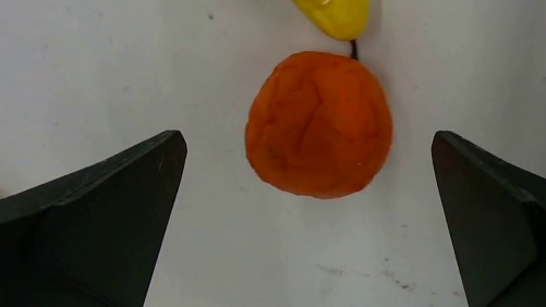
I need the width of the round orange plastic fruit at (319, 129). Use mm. Approx. 61 mm.
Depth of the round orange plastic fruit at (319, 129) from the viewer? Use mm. Approx. 166 mm.
